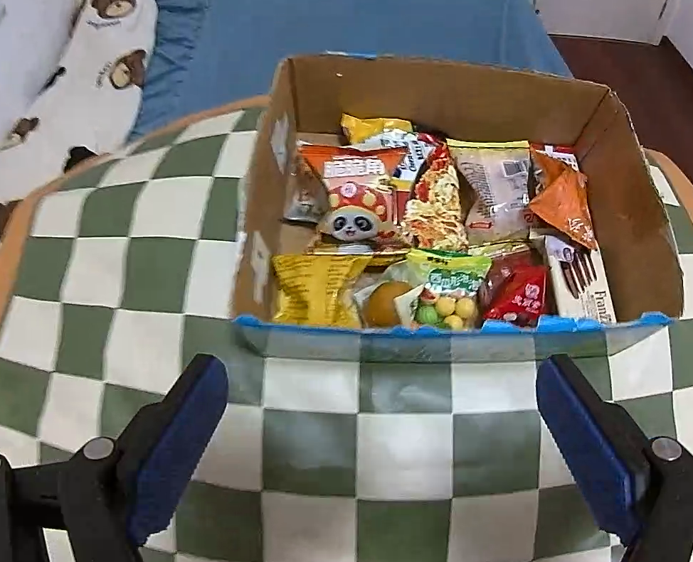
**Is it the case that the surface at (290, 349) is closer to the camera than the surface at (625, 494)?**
No.

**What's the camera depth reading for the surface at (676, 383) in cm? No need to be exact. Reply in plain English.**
Looking through the camera, the surface at (676, 383) is about 34 cm away.

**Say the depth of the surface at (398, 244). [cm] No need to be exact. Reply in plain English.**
Seen from the camera, the surface at (398, 244) lies at a depth of 35 cm.

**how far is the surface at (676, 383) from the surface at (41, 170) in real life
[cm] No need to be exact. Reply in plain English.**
The surface at (41, 170) and the surface at (676, 383) sit about 119 cm from each other.

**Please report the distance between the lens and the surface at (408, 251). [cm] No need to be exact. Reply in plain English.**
The surface at (408, 251) has a depth from the camera of 36 cm.

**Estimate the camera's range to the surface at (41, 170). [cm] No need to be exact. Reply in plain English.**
From the lens, the surface at (41, 170) is about 82 cm away.

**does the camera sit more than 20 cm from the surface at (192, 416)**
No.

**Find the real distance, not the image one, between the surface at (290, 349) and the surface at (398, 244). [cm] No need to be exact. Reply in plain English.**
The estimated distance from the surface at (398, 244) to the surface at (290, 349) is 12 cm.

